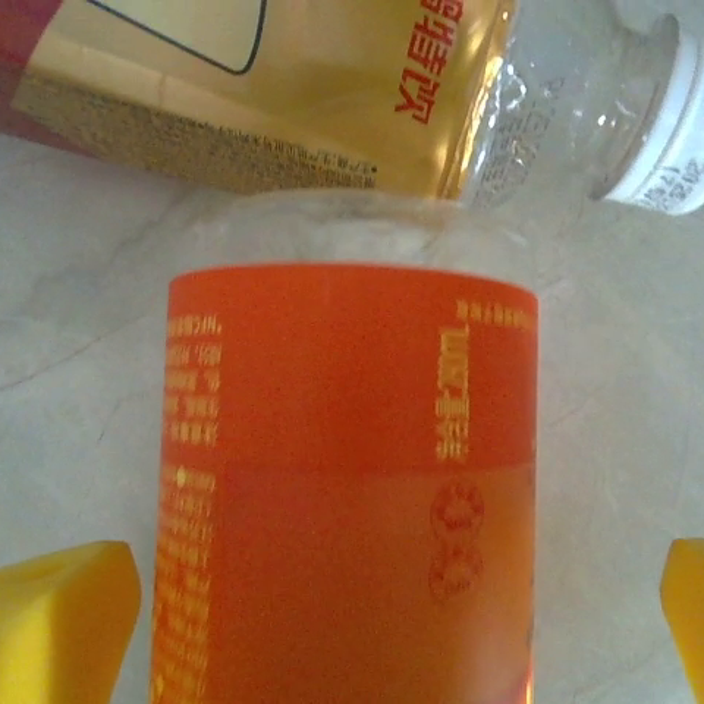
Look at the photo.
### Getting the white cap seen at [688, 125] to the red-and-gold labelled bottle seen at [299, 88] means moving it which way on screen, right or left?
left

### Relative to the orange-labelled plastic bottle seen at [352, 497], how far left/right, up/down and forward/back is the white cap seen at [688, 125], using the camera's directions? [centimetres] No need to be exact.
right: 5; up: 5; forward: 3

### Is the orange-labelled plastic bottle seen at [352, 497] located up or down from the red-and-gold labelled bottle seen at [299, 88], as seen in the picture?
down

